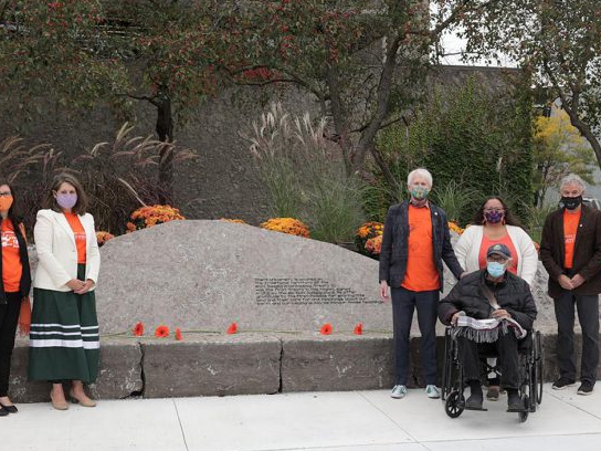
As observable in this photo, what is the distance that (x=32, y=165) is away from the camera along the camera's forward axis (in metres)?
13.3

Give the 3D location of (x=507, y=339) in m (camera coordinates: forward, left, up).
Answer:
(5.48, -1.39, -0.77)

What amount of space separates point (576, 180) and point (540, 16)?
5612 mm

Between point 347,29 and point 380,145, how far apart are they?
255 centimetres

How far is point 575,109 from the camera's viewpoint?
1383cm

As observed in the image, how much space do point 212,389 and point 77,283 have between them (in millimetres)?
1300

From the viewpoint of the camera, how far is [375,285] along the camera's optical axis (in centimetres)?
737

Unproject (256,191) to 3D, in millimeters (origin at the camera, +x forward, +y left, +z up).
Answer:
(15055, 795, 614)

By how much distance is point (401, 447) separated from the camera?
502 centimetres

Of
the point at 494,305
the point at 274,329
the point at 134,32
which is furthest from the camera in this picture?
the point at 134,32

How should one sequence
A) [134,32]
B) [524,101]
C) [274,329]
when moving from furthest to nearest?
[524,101] → [134,32] → [274,329]

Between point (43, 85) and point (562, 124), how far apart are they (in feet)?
86.7

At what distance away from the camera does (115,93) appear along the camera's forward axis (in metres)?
9.90

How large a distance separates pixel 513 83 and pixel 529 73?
2.10 metres

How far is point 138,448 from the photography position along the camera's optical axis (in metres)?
4.96

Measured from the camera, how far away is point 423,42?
11.2 meters

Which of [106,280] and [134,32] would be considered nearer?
[106,280]

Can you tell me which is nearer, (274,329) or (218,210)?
(274,329)

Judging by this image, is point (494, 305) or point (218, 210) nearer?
point (494, 305)

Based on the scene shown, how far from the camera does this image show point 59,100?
30.6ft

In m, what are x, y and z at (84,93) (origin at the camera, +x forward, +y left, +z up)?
(9.30, 2.41, 1.48)

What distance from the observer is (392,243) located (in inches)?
245

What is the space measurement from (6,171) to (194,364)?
4514 millimetres
